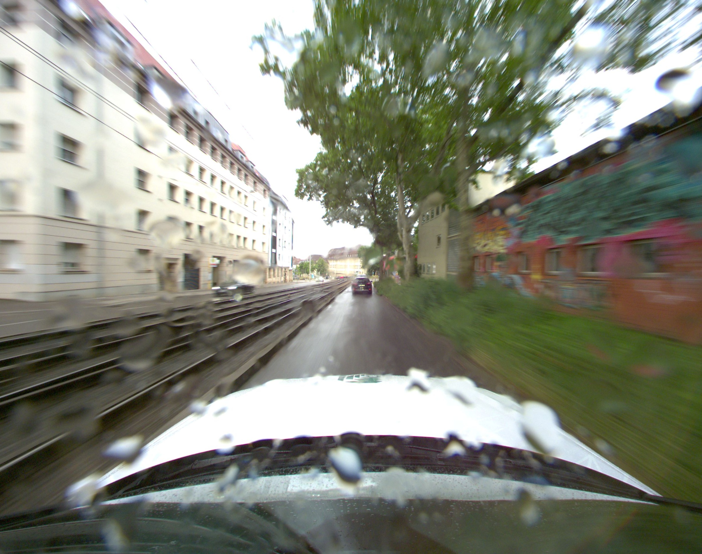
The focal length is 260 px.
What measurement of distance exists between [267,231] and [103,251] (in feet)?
98.3

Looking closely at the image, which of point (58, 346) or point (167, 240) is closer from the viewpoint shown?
point (58, 346)

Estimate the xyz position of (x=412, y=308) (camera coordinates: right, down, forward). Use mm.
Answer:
(1780, 1019, 8241)

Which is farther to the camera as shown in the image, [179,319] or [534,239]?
[534,239]

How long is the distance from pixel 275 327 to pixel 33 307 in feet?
42.6

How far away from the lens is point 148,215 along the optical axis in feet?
66.5

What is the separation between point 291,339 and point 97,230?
58.4 feet

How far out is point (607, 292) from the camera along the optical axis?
7.01 m

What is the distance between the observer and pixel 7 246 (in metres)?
13.7

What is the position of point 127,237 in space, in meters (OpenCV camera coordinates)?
(-15.87, -2.59, 18.23)

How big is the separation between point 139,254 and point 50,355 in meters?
18.6

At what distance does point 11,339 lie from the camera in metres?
6.04

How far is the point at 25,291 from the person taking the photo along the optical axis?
13336mm

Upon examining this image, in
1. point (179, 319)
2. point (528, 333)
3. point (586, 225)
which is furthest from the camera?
point (179, 319)

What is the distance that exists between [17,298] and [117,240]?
5.62m

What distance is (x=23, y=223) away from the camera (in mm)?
13275

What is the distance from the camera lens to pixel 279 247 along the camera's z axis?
52644 millimetres

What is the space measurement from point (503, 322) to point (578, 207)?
6346mm

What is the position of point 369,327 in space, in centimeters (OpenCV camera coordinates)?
(41, 154, 787)

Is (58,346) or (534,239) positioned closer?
(58,346)

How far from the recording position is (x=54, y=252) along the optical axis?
13.9 metres

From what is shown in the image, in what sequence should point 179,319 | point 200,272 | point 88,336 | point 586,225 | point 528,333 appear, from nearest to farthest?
point 528,333 < point 88,336 < point 586,225 < point 179,319 < point 200,272

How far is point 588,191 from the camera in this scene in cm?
768
